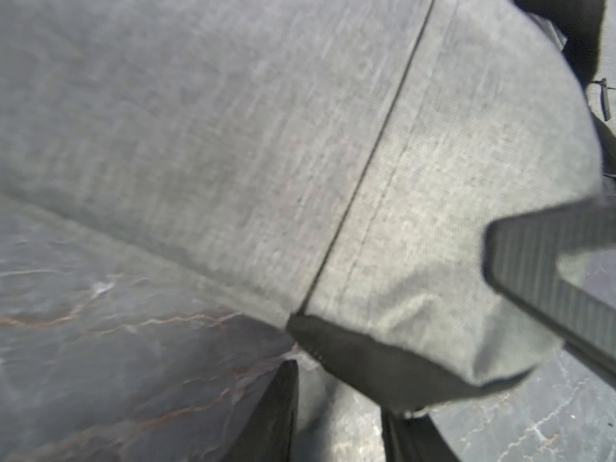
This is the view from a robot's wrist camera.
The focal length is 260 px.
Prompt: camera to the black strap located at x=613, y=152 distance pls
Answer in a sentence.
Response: From the lens, the black strap located at x=613, y=152 is about 186 millimetres away.

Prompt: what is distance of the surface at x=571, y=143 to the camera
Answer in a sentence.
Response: The surface at x=571, y=143 lies at roughly 74 millimetres from the camera.

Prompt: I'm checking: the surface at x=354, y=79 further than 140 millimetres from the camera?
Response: No

